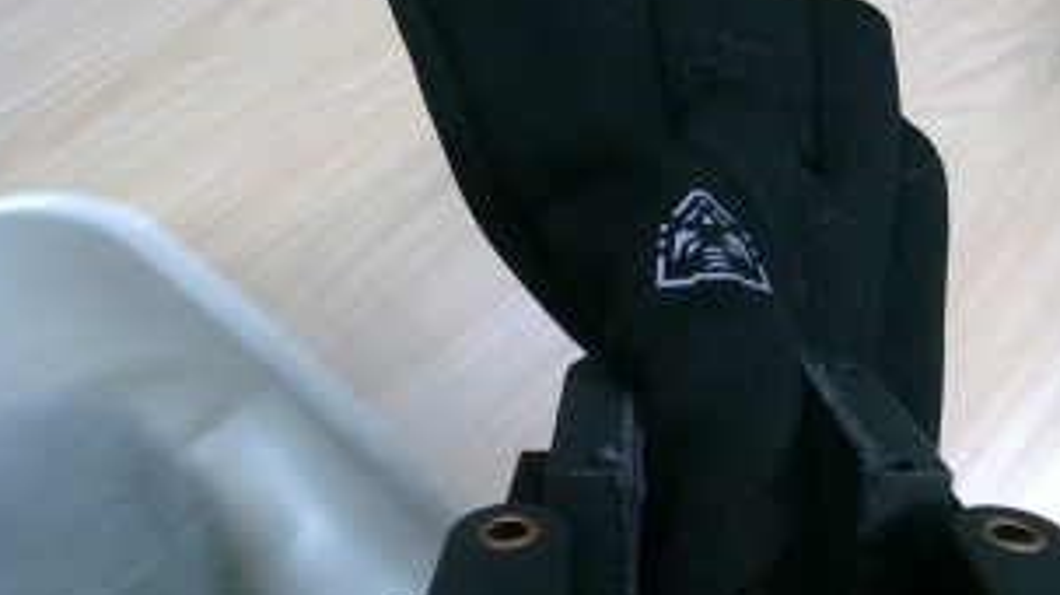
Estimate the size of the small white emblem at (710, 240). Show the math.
True size ≈ 1.2 cm
Endpoints: (659, 238), (753, 242)
Apparent size = √((753 − 659)² + (242 − 238)²) = 94 px
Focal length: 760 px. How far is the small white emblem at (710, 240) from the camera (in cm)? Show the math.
Depth = focal length × true size ÷ apparent size = 760 × 1.2 ÷ 94 = 9.7 cm
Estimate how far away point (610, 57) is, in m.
0.107
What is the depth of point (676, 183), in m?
0.104
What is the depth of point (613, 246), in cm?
10.3
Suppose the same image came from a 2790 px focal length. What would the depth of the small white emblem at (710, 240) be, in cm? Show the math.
Depth = focal length × true size ÷ apparent size = 2790 × 1.2 ÷ 94 = 35.6 cm
